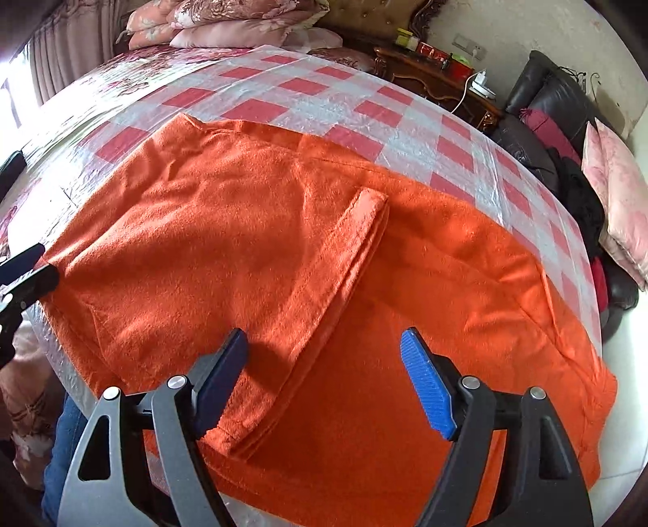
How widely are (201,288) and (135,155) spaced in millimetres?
140

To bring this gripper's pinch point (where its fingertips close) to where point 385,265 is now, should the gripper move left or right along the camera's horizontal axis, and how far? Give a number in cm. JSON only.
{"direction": "right", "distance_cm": 3.5}

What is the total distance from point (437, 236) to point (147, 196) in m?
0.204

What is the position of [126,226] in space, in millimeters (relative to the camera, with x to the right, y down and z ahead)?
(-126, -27, 119)

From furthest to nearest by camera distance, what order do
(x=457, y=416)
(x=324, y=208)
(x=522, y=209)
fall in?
(x=522, y=209), (x=324, y=208), (x=457, y=416)

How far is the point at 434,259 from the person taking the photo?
0.153 m

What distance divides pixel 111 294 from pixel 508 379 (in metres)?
0.257

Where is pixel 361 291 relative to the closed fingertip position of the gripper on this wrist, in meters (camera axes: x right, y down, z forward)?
(0.018, -0.024, 0.009)

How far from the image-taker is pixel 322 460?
0.094 metres

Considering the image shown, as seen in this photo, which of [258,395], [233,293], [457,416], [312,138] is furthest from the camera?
[312,138]

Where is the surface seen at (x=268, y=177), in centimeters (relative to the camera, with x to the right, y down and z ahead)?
(-3.8, -5.9, 15.2)

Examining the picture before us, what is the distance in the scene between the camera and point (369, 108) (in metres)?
0.268

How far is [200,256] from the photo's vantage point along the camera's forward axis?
0.124 metres

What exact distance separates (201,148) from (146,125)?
129mm

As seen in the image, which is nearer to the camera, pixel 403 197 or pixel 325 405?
pixel 325 405

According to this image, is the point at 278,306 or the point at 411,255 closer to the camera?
the point at 278,306

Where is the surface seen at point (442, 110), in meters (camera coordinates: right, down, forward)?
(0.205, -0.280, 0.340)

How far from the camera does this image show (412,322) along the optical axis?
13.6cm

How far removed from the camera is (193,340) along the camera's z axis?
107 millimetres

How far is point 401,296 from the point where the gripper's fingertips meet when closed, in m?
0.049

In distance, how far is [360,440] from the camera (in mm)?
102

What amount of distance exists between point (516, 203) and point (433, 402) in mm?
307

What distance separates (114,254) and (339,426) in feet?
0.516

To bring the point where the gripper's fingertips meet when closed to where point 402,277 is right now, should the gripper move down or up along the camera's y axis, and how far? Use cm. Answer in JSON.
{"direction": "up", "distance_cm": 3.1}

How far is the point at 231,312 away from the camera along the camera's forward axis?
0.387ft

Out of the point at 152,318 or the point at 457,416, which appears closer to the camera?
the point at 457,416

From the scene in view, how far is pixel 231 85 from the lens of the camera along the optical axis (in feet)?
0.815
